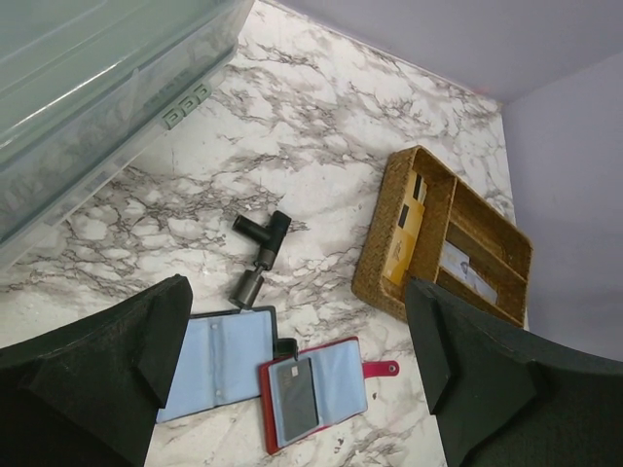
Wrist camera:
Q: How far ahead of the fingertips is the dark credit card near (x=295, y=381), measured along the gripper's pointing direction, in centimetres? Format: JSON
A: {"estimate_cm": 8.2}
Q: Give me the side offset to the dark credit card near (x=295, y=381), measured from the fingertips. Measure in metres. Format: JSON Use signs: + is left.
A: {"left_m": 0.017}
